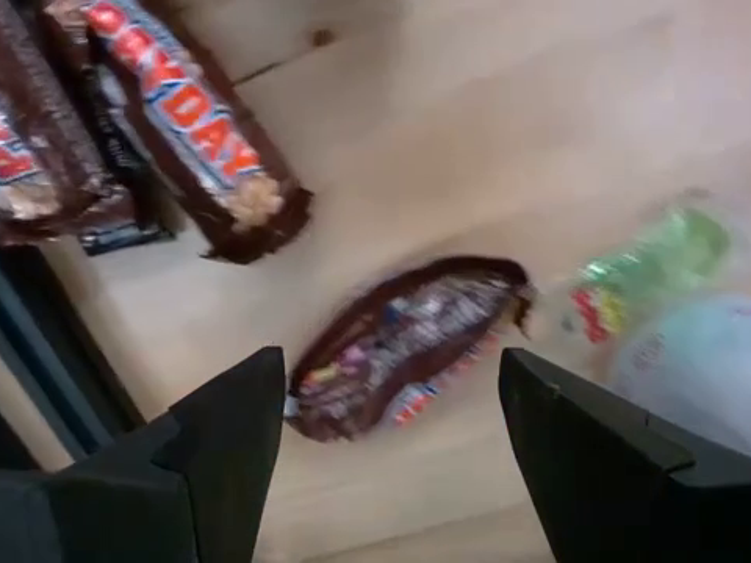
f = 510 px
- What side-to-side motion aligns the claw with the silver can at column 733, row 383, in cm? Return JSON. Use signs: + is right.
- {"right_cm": 9.8}
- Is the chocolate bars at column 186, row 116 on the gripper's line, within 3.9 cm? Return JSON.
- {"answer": false}
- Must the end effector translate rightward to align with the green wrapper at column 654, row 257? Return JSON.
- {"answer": true}
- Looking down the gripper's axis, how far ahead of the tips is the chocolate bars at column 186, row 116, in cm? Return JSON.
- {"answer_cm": 4.2}
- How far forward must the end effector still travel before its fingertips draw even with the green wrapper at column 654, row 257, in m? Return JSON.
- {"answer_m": 0.066}
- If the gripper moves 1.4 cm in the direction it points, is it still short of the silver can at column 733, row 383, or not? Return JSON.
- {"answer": true}
